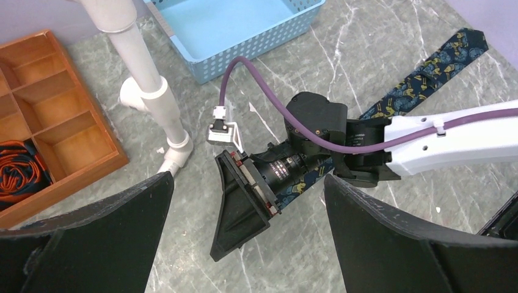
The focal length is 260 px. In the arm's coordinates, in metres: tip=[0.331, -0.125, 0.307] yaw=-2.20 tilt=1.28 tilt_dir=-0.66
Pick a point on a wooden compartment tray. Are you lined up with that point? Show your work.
Wooden compartment tray: at (51, 115)
Where the gripper would land if lowered vertically: (234, 218)
Offset right in the image ≈ -0.310 m
Offset up in the image ≈ 0.170 m
Image right, in the arm's axes = (cos(yaw), sin(yaw)) = (cos(-2.20), sin(-2.20)) = (-0.589, -0.808)
Image up, in the arm's axes = (-sin(yaw), cos(yaw)) = (0.808, -0.589)
Move = offset right · image right + offset up · image up = -0.310 · (-0.589, -0.808) + 0.170 · (0.808, -0.589) = (0.320, 0.150) m
Goal = tip + move = (0.331, -0.125) + (0.320, 0.150) = (0.651, 0.025) m
Length of the move = √(0.320² + 0.150²) = 0.353 m
Lined up (within 0.02 m)? 0.353 ≥ 0.02, so no
